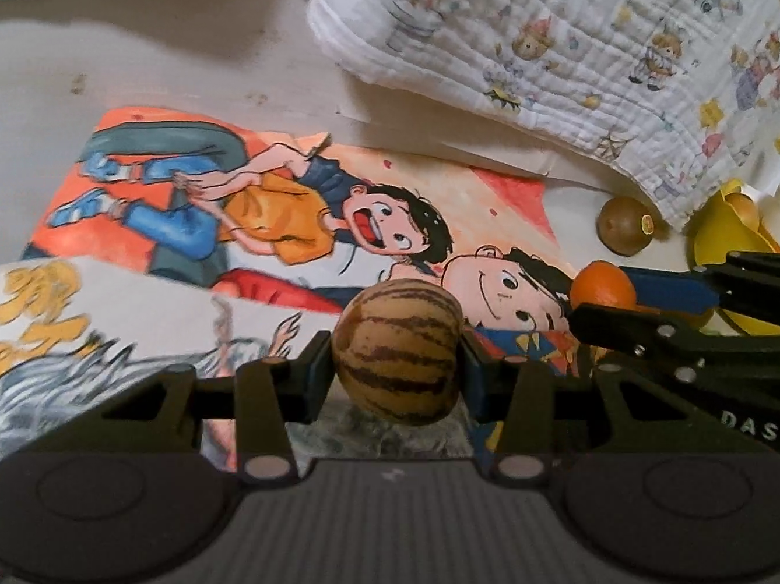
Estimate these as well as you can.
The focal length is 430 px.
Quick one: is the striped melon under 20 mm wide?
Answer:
nope
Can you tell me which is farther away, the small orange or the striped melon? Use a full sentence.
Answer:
Given the small orange and the striped melon, the farther one from the lens is the small orange.
